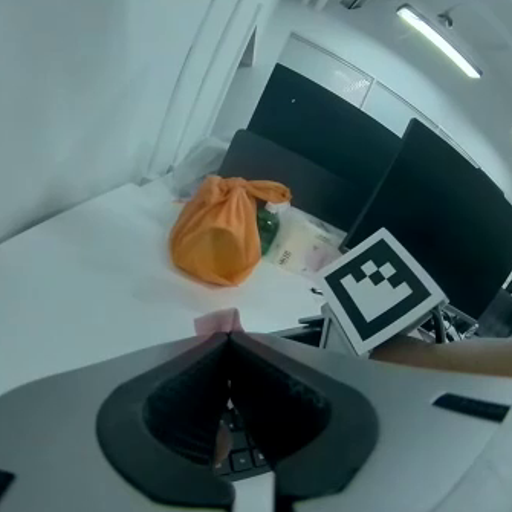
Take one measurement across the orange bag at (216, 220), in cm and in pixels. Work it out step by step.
Real size ≈ 14.3 cm
Edge pixels: (186, 205), (258, 241)
Apparent size = √((258 − 186)² + (241 − 205)²) = 80 px
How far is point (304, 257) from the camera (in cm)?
52.8
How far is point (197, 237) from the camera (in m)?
0.346
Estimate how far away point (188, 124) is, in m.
1.043
